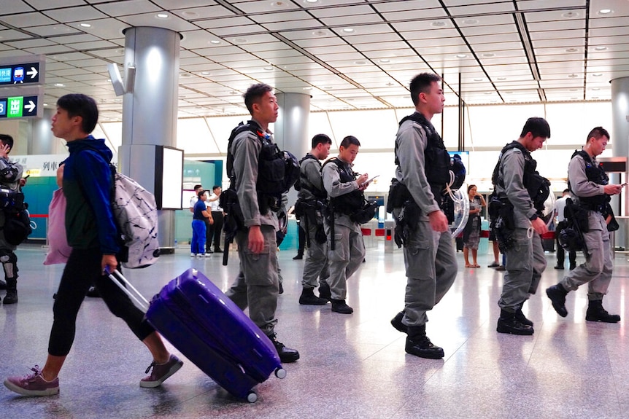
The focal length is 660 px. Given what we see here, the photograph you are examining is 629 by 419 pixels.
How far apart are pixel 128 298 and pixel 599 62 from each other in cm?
1450

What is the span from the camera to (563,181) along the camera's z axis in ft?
68.0

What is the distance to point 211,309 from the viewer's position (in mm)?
2830

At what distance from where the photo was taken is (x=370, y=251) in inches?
706

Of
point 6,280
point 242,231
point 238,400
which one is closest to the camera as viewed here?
point 238,400

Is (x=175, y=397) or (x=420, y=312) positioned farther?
(x=420, y=312)

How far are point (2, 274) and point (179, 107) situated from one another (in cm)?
1424

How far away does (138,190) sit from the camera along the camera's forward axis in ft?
10.4

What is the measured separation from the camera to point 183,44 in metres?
14.0

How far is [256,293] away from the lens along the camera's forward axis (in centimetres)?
360

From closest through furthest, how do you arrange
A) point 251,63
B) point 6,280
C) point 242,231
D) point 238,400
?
point 238,400 → point 242,231 → point 6,280 → point 251,63

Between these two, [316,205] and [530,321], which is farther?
[316,205]

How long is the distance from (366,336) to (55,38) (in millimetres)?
11791

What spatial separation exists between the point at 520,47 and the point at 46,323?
38.2 feet

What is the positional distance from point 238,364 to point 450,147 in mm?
19823

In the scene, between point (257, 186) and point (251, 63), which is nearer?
point (257, 186)

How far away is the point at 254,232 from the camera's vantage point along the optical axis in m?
3.49

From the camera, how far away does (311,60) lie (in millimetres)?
15422

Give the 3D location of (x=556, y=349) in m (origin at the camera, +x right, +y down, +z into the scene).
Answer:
(1.56, 0.91, 4.29)

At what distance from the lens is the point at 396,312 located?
594 cm

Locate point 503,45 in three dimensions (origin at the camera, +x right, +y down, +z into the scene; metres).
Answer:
(3.89, -3.39, 13.68)

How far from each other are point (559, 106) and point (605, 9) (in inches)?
380

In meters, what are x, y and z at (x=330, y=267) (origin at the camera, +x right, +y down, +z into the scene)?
(0.15, 0.53, 6.03)
